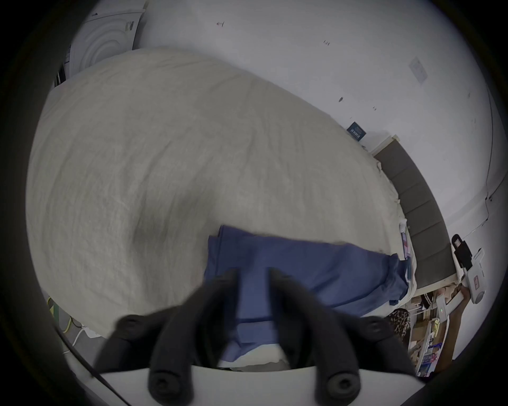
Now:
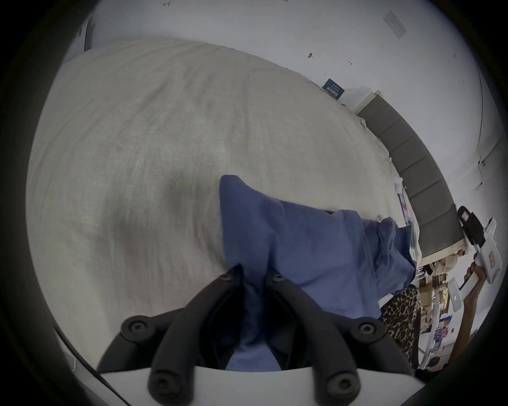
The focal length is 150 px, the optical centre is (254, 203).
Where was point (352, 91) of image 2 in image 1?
[372, 134]
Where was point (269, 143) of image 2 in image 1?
[320, 198]
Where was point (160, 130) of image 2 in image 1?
[266, 184]
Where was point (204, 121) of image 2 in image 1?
[288, 180]
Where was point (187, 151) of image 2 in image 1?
[284, 203]
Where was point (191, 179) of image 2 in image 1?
[289, 221]
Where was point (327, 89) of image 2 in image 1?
[351, 131]
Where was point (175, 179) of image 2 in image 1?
[281, 220]
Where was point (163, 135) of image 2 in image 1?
[269, 188]
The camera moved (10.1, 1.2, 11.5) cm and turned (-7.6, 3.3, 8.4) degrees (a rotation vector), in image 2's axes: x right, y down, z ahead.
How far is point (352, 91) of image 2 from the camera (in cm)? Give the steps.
Match in image 1: (372, 134)
Lens distortion: too large to triangulate
Estimated depth ≈ 79.1 cm
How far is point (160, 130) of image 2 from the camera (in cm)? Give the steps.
Match in image 1: (266, 184)
Lens distortion: too large to triangulate
Estimated depth ≈ 12.9 cm
